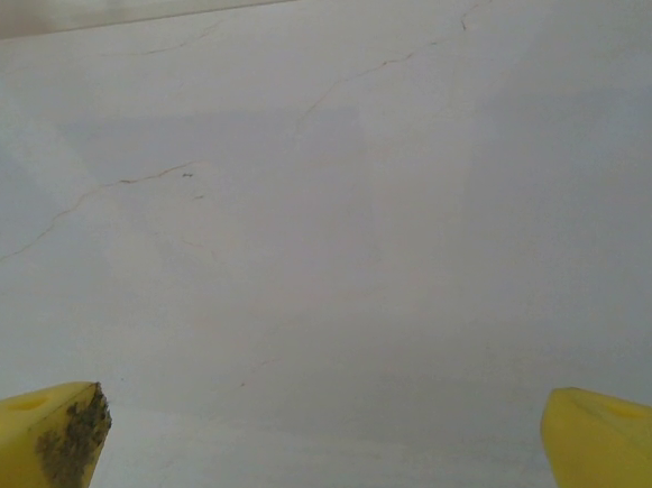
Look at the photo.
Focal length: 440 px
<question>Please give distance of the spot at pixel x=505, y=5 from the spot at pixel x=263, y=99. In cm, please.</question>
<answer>19 cm</answer>
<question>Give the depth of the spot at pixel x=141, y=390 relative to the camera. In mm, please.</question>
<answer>180 mm</answer>
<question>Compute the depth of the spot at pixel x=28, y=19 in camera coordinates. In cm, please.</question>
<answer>47 cm</answer>
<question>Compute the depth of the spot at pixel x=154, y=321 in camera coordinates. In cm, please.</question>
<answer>20 cm</answer>
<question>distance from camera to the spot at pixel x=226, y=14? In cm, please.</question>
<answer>40 cm</answer>
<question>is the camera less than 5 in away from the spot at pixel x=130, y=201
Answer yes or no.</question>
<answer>No</answer>
